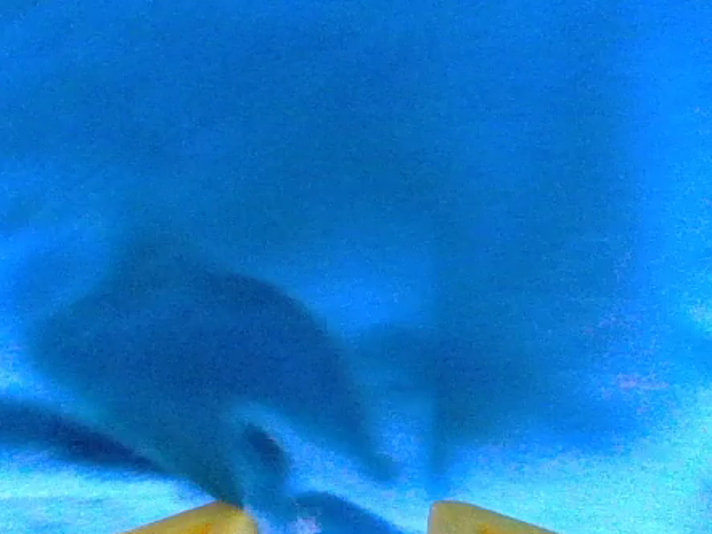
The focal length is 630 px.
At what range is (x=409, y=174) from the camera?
0.311 ft

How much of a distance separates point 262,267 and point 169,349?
0.063 feet

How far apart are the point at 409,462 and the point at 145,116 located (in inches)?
2.75

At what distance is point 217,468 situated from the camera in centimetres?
10.0

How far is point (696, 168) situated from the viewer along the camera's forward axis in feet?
0.34

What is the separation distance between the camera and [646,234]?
0.10 metres

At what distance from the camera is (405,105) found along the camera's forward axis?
0.302 ft

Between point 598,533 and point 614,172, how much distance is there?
2.91 inches

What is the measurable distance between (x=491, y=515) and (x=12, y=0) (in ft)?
0.30

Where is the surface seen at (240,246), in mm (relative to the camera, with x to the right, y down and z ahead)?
(-17, -3, 93)

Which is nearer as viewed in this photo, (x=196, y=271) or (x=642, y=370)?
(x=196, y=271)

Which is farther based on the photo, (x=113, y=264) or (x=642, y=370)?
(x=642, y=370)

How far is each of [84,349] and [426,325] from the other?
0.05 m

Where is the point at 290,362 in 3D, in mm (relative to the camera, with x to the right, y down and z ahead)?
(-11, 15, 99)

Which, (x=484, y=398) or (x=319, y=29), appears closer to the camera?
(x=319, y=29)

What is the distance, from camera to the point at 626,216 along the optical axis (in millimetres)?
103

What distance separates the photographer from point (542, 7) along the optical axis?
0.299ft

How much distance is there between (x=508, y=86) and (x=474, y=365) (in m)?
0.04

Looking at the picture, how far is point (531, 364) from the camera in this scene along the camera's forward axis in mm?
109

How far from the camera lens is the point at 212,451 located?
0.324 feet

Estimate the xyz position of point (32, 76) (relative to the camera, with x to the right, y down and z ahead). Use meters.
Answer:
(-0.044, -0.026, 0.084)
